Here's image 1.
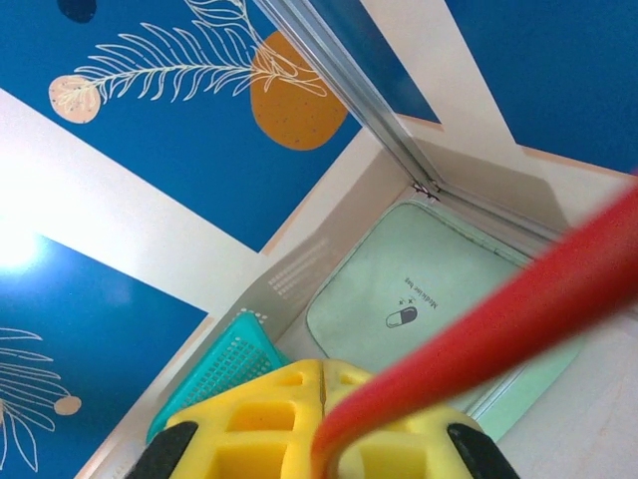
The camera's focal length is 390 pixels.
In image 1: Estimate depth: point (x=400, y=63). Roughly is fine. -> approx. 43 cm
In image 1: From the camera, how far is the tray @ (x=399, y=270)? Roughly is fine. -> approx. 46 cm
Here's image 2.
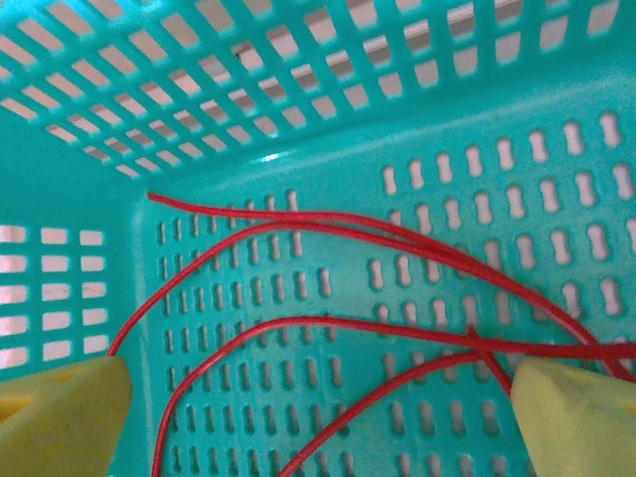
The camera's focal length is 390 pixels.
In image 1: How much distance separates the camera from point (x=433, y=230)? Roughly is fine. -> approx. 46 cm
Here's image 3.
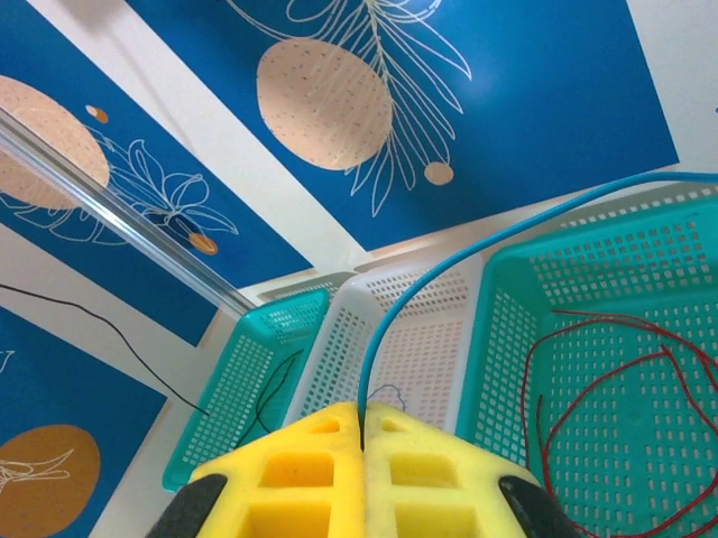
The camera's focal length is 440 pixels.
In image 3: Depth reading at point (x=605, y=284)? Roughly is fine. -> approx. 51 cm
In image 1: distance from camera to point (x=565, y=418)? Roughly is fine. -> approx. 36 cm
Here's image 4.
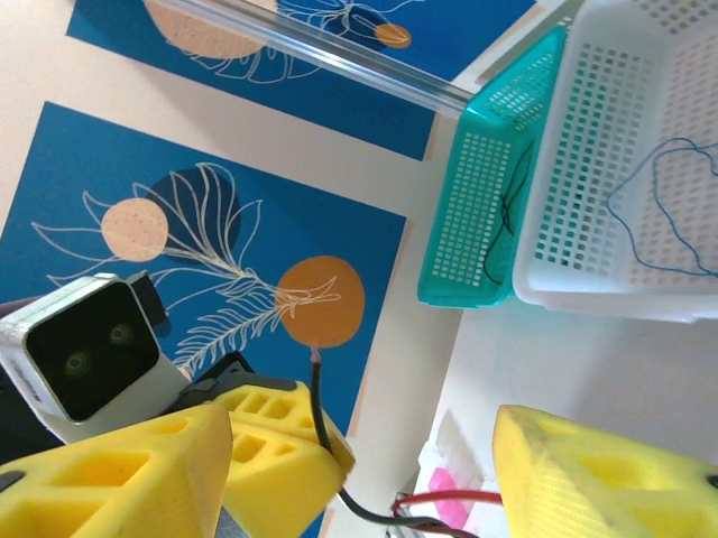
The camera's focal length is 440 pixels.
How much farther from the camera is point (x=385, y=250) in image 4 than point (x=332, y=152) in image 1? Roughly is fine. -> 21 cm
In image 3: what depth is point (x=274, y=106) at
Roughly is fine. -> approx. 53 cm
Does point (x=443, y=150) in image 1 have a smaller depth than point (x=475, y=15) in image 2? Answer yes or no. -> no
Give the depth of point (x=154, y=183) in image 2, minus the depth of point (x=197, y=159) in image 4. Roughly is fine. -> -57 cm
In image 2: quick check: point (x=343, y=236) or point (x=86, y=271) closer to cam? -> point (x=343, y=236)
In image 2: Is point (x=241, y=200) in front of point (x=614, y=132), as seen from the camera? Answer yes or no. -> no
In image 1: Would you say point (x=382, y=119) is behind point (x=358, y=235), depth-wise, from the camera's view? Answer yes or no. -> no
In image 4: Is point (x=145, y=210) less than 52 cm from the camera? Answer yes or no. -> no
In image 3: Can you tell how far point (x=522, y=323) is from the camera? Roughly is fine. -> approx. 54 cm
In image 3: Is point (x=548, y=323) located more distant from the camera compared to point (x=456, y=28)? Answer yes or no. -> yes
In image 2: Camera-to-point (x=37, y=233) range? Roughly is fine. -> approx. 14 cm
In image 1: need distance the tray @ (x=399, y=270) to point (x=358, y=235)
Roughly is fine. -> approx. 23 cm
